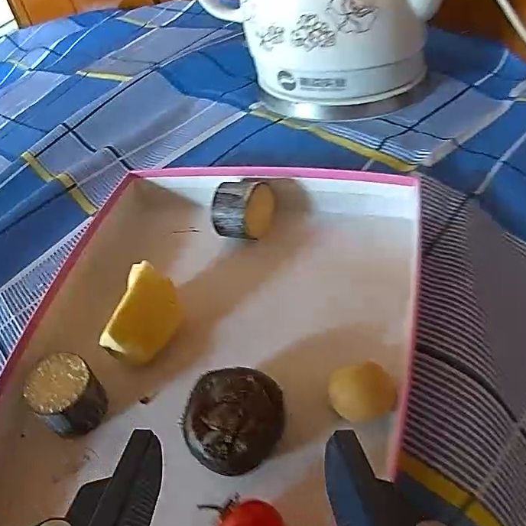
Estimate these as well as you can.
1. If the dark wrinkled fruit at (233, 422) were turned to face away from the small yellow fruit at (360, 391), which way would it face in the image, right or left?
left
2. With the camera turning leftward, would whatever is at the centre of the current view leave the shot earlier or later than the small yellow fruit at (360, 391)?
later
